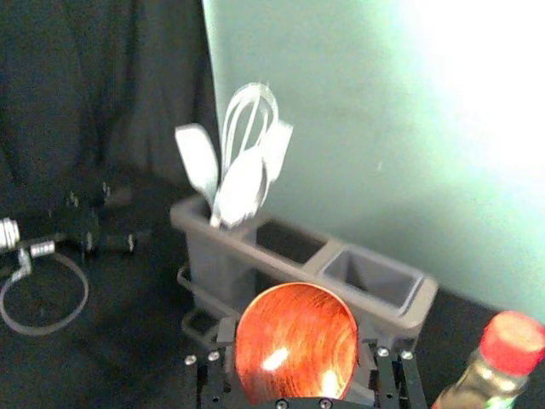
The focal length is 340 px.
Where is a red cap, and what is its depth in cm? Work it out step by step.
Location: (512, 347)
Edge pixels: (500, 371), (527, 317)
Span in pixels = sqrt((527 - 500)**2 + (371 - 317)**2) = 60 px
True span ~ 3.9 cm
Depth = focal length * true span / span in pixels = 340 * 3.9 / 60 = 22.1 cm
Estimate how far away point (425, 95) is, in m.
0.66
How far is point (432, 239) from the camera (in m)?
0.76
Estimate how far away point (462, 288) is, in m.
0.77
